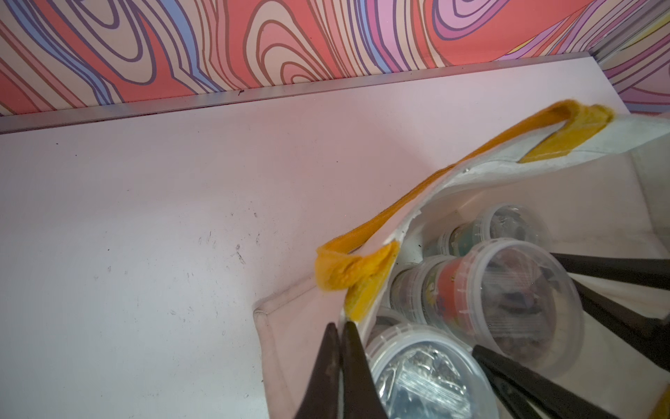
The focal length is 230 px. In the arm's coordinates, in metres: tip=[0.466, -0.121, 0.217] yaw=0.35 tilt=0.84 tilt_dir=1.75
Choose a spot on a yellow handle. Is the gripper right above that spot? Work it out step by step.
Yellow handle: pixel (343, 271)
Going straight down, the gripper lands at: (305, 312)
Error right in the image ≈ 0.001 m
Error up in the image ≈ 0.023 m
Image right, in the arm's axes = (cos(yaw), sin(yaw)) = (cos(0.35), sin(0.35)) = (0.939, 0.343)
Image up, in the arm's axes = (-sin(yaw), cos(yaw)) = (-0.343, 0.939)
Move = error right × image right + error up × image up = 0.001 × (0.939, 0.343) + 0.023 × (-0.343, 0.939) = (-0.007, 0.022) m
New position = tip + move = (0.466, -0.121) + (-0.007, 0.022) = (0.459, -0.099) m
Length of the move = √((-0.007)² + 0.022²) = 0.023 m
Lined up (within 0.02 m)? 0.023 ≥ 0.02, so no
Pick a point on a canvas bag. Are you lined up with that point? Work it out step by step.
Canvas bag: pixel (573, 133)
Going straight down, the gripper lands at: (305, 312)
Error right in the image ≈ 0.139 m
Error up in the image ≈ 0.097 m
Image right, in the arm's axes = (cos(yaw), sin(yaw)) = (cos(0.35), sin(0.35)) = (0.939, 0.343)
Image up, in the arm's axes = (-sin(yaw), cos(yaw)) = (-0.343, 0.939)
Move = error right × image right + error up × image up = 0.139 × (0.939, 0.343) + 0.097 × (-0.343, 0.939) = (0.097, 0.139) m
New position = tip + move = (0.466, -0.121) + (0.097, 0.139) = (0.563, 0.018) m
Length of the move = √(0.097² + 0.139²) = 0.169 m
Lined up (within 0.02 m)? 0.169 ≥ 0.02, so no
